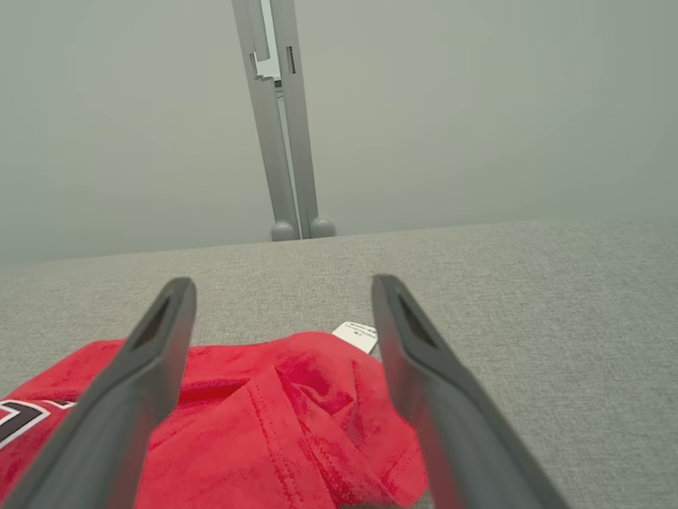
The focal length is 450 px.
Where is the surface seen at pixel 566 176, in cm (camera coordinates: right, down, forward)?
(32.7, -11.4, 70.5)

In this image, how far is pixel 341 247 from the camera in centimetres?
42.3

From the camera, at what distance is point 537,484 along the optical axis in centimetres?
6.6

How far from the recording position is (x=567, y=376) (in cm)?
27.1

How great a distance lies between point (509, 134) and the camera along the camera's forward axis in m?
0.671

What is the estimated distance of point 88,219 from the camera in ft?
2.372

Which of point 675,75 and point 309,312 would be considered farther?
point 675,75

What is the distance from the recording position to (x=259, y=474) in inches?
7.40

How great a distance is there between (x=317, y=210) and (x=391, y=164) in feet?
0.439

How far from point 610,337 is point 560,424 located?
8.2 cm

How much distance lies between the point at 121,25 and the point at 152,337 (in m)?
0.642

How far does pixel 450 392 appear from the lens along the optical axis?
79mm

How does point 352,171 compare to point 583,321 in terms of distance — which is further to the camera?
point 352,171

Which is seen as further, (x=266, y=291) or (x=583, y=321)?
(x=266, y=291)

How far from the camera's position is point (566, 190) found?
717 millimetres

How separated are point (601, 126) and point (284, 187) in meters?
0.450

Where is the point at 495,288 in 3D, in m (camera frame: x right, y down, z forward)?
(0.112, 0.025, 0.344)

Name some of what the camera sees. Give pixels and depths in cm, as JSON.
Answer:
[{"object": "jersey", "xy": [250, 455], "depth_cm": 19.3}]
